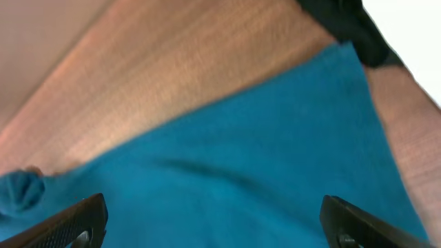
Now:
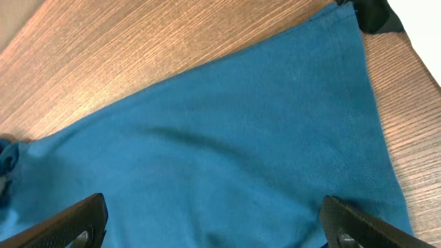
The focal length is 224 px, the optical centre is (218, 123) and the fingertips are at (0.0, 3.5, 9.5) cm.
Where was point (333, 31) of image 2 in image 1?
[336, 68]
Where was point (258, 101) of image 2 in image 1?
[269, 134]
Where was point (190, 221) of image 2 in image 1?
out of view
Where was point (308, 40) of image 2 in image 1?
[313, 77]
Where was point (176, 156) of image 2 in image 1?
[192, 187]
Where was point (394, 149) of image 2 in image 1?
[408, 178]
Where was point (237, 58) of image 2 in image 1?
[247, 94]
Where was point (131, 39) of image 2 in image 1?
[149, 79]
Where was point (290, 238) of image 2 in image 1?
out of view
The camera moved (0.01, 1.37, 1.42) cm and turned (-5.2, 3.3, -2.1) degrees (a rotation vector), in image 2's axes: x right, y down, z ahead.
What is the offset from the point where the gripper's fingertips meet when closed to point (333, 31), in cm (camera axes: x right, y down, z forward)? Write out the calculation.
In image 1: (336, 68)
Lens distortion: small
Without the rotation = (336, 68) rotated by (5.2, -3.3, 2.1) degrees = (325, 52)
Parallax in y = 52 − 31 = 21 px
Pixels from centre = 52 − 123 = -71 px
Depth = (focal length × move down − pixels from centre × move ahead) / parallax = (224 × 1.37 − (-71) × 1.42) / 21 = (306.88 − (-100.82)) / 21 = 407.7 / 21 = 19.4 cm
Right of the camera = (x − centre x) × depth / focal length = (333 − 218) × 19.4 / 224 = 10.0 cm
Down from the camera = (y − centre y) × depth / focal length = (31 − 123) × 19.4 / 224 = -8.0 cm
From the fingertips = (right, down, depth) − fingertips = (10.0, -8.0, 19.4) − (0.0, 3.5, 9.5) = (10.0, -11.5, 9.9) cm
Would closing now pinch that exact spot? no
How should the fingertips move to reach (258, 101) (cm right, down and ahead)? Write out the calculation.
In image 1: (269, 134)
Lens distortion: small
Without the rotation = (269, 134) rotated by (5.2, -3.3, 2.1) degrees = (255, 115)
Parallax in y = 115 − 101 = 14 px
Pixels from centre = 115 − 123 = -8 px
Depth = (focal length × move down − pixels from centre × move ahead) / parallax = (224 × 1.37 − (-8) × 1.42) / 14 = (306.88 − (-11.36)) / 14 = 318.24 / 14 = 22.7 cm
Right of the camera = (x − centre x) × depth / focal length = (258 − 218) × 22.7 / 224 = 4.1 cm
Down from the camera = (y − centre y) × depth / focal length = (101 − 123) × 22.7 / 224 = -2.2 cm
From the fingertips = (right, down, depth) − fingertips = (4.1, -2.2, 22.7) − (0.0, 3.5, 9.5) = (4.1, -5.7, 13.2) cm
Would closing now pinch that exact spot? no
